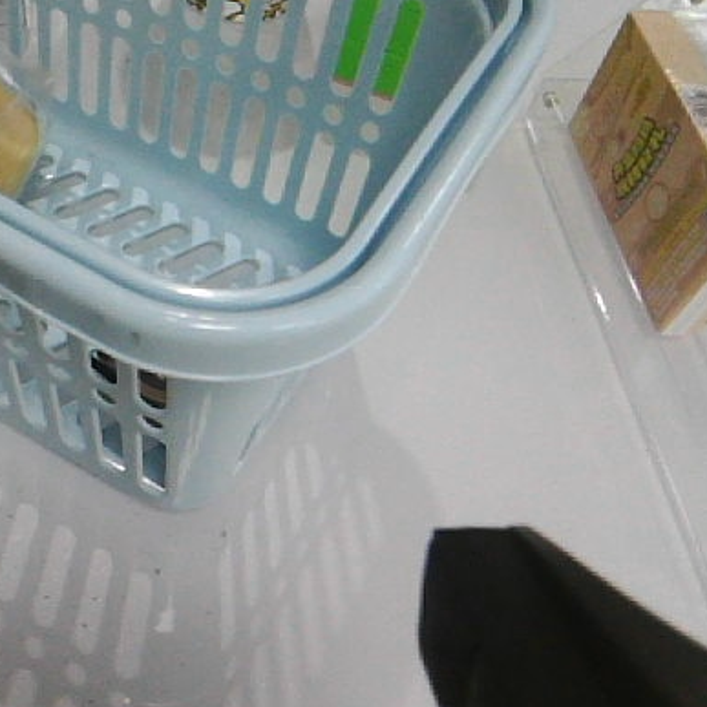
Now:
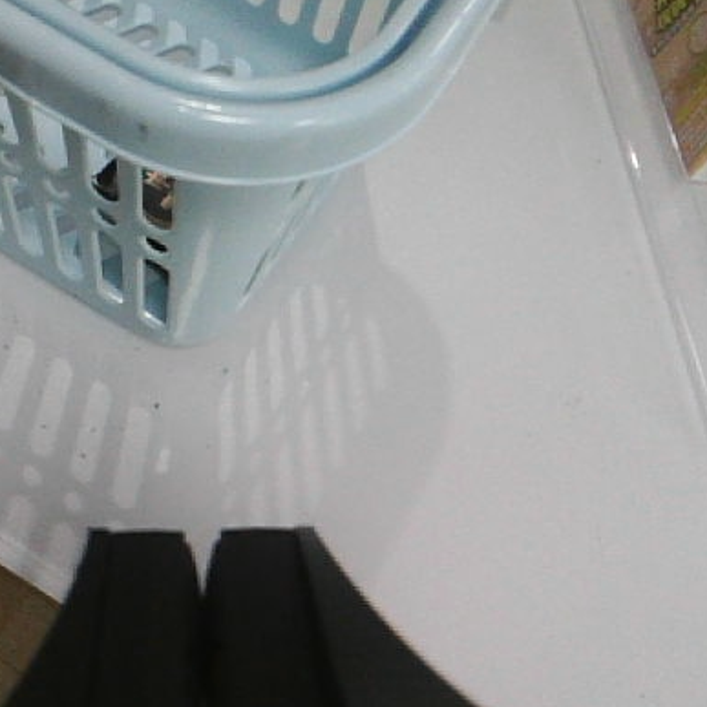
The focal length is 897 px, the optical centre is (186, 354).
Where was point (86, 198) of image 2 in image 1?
[87, 379]
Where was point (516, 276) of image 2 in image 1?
[501, 432]
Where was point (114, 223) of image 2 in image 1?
[112, 403]
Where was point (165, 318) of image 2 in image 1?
[163, 485]
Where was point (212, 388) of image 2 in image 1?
[212, 552]
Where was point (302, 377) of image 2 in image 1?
[299, 538]
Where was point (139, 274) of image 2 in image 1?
[138, 447]
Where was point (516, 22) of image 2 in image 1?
[484, 193]
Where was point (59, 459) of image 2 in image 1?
[61, 630]
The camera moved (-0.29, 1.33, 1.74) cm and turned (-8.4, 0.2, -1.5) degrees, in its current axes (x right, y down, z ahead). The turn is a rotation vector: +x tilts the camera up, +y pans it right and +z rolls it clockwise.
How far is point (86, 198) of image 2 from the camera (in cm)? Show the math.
Same point in image 1: (87, 379)
Lens distortion: small
Corrected for the turn = (87, 379) rotated by (8.4, -0.2, 1.5) degrees = (84, 244)
Parallax in y = 244 - 198 = 46 px
Pixels from centre = 244 - 354 = -110 px
Depth = (focal length · move down - pixels from centre · move ahead) / parallax = (897 · 1.33 - (-110) · 1.74) / 46 = (1193.01 - (-191.4)) / 46 = 1384.41 / 46 = 30.1 cm
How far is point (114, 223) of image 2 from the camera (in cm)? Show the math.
Same point in image 1: (112, 403)
Lens distortion: small
Corrected for the turn = (112, 403) rotated by (8.4, -0.2, 1.5) degrees = (109, 269)
Parallax in y = 269 - 223 = 46 px
Pixels from centre = 269 - 354 = -85 px
Depth = (focal length · move down - pixels from centre · move ahead) / parallax = (897 · 1.33 - (-85) · 1.74) / 46 = (1193.01 - (-147.9)) / 46 = 1340.91 / 46 = 29.2 cm
